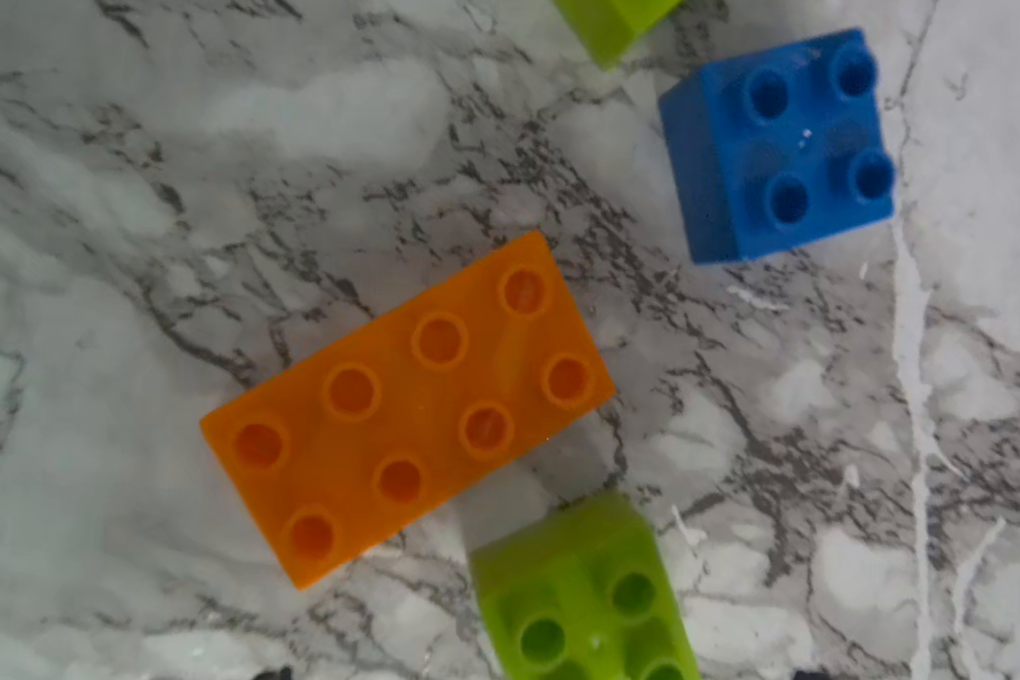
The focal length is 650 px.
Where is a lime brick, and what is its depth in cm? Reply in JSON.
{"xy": [586, 627], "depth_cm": 10.8}
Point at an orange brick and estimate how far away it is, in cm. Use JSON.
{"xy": [403, 406], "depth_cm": 10.6}
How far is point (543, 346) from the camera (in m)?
0.110
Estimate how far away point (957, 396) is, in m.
0.141
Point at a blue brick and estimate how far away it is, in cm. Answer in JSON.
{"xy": [779, 143], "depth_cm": 11.0}
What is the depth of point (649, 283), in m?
0.125
